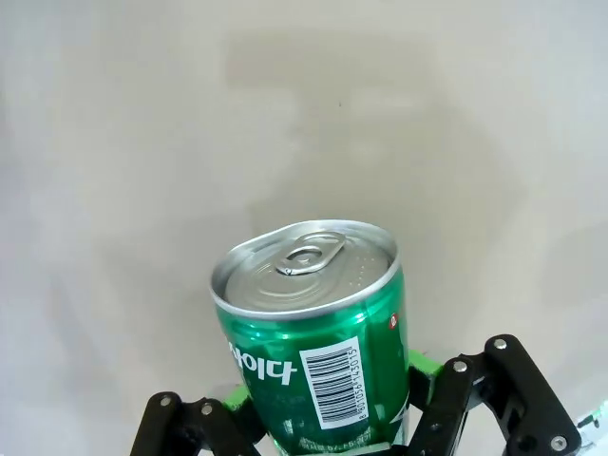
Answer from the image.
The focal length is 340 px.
Prompt: If you stretched a string from the can at [313, 351] straight to the spot at [190, 113], how long would it be (inches)? Roughly is fine.
Response: 4 inches

Prompt: Quick one: depth of the spot at [33, 93] (inches)? Roughly is fine.
Response: 5 inches

Prompt: How far away does the spot at [75, 76] sit from the point where this was shot (inches)? Roughly is fine.
Response: 4 inches

Prompt: Answer this for the image: the spot at [125, 240] closer to the camera than the can at [313, 351]?
Response: nope

Prompt: Say the depth of the spot at [307, 195]. I need it in inches. Roughly is fine.
Response: 5 inches

